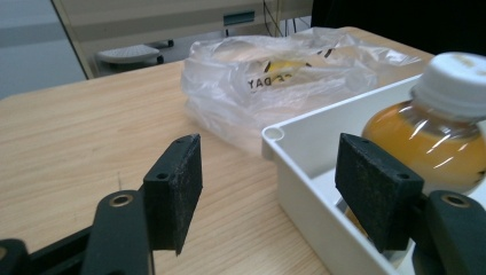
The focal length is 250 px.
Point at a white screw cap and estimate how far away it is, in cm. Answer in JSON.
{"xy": [456, 78], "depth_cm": 10.0}
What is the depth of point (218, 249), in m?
0.21
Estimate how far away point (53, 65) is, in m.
1.19
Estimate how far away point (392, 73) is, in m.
0.35
